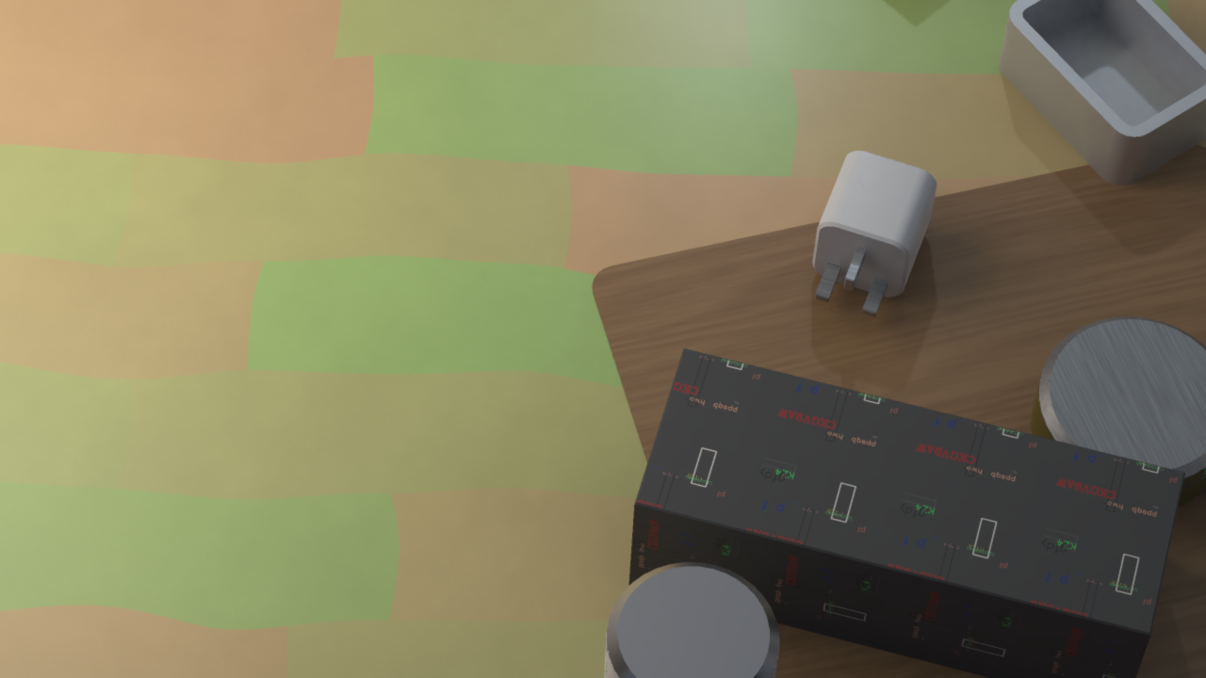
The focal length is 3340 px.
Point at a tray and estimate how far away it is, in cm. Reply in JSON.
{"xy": [1109, 80], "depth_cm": 156.6}
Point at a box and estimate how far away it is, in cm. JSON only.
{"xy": [907, 524], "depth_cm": 135.7}
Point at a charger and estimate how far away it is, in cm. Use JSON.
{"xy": [872, 227], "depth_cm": 146.8}
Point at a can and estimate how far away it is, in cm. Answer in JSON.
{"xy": [1129, 395], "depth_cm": 143.5}
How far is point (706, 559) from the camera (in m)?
1.381
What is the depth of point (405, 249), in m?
1.509
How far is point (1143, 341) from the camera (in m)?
1.450
